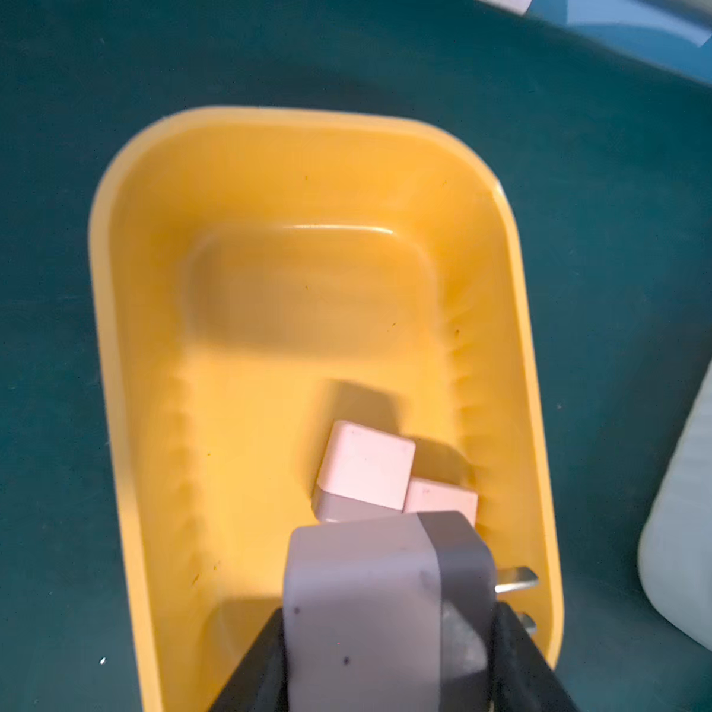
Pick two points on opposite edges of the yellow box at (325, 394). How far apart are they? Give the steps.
Real size ≈ 16.0 cm
Endpoints: (108, 421), (535, 368)
Size in the image = sqrt((535 - 108)^2 + (421 - 368)^2) = 430 px
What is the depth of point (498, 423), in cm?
19.2
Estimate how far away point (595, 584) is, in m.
0.253
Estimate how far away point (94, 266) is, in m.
0.128
